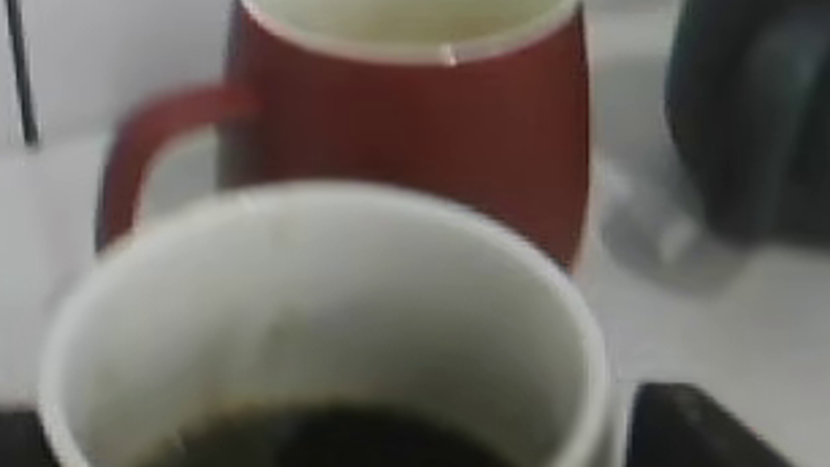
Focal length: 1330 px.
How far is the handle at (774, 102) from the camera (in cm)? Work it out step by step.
Real size ≈ 5.4 cm
Opposite edges: (723, 236), (808, 16)
Size in pixels = √((808 - 723)² + (236 - 16)²) = 236 px
Distance from the camera = focal length · real size / size in pixels = 1330 · 5.4 / 236 = 30.4 cm
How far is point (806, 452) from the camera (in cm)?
28.6
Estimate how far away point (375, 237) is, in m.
0.22
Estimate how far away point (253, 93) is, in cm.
29.1
